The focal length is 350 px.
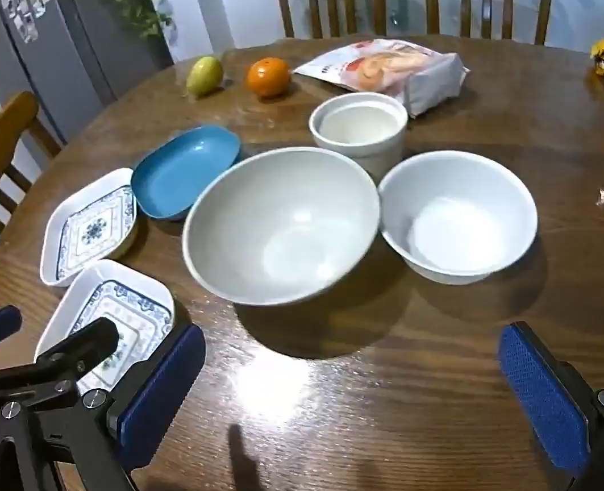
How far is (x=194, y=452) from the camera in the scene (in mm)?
208

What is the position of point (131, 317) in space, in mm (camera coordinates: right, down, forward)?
(-154, 66, 285)

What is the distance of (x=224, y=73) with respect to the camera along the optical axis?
22.22 inches

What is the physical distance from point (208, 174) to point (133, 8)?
1247 mm

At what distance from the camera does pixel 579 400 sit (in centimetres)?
6.0

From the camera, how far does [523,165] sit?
0.967 ft

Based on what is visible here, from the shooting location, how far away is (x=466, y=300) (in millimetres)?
232

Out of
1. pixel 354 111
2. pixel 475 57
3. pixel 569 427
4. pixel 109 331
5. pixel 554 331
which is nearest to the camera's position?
pixel 569 427

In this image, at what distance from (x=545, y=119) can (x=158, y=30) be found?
1506 millimetres

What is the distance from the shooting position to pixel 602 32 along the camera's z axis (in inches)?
32.99

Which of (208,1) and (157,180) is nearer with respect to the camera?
(157,180)

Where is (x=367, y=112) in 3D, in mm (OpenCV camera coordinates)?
(60, -126, 311)

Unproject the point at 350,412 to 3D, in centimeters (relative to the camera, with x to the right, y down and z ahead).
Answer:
(2.8, 10.8, 20.6)

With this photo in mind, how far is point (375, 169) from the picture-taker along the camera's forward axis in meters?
0.286

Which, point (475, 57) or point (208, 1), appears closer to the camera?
point (475, 57)

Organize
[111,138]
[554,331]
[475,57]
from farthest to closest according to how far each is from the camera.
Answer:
[111,138], [475,57], [554,331]

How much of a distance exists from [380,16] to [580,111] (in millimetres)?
890

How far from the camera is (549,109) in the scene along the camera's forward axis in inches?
13.39

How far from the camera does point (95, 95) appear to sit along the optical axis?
3.571 feet

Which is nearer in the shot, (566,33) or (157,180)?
(157,180)

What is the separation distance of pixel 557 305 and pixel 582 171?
0.562ft

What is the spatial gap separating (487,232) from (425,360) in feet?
0.380

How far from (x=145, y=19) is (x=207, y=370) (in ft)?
4.835
